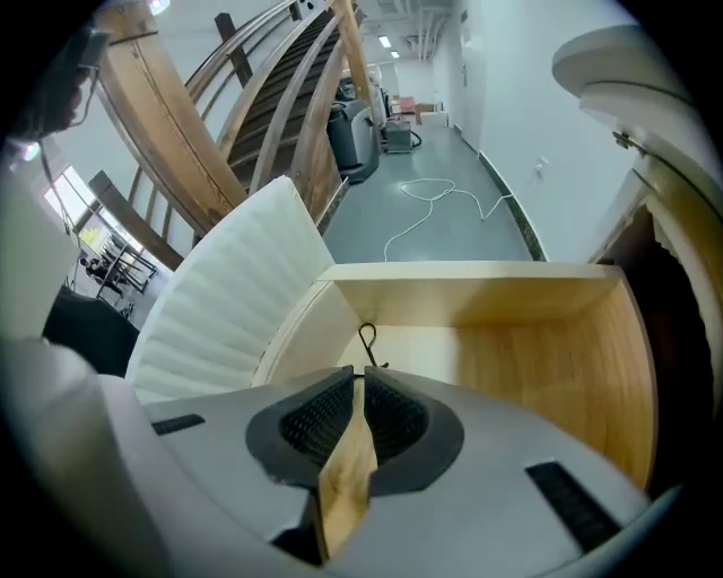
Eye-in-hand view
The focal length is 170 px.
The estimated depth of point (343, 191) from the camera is 137.2 cm.
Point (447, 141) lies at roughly 184.7 cm from the camera.
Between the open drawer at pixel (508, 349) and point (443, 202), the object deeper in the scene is point (443, 202).
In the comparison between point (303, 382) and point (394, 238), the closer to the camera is point (303, 382).
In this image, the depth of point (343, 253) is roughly 105.1 cm.
